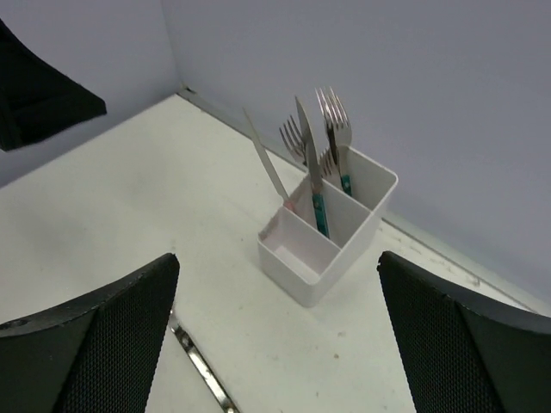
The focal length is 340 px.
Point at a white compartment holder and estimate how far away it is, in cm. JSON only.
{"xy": [305, 261], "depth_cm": 45.5}
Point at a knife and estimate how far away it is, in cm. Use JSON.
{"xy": [312, 165], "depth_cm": 40.8}
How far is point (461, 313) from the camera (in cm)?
8.1
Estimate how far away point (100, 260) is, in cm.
46.9
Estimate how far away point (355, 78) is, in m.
0.453
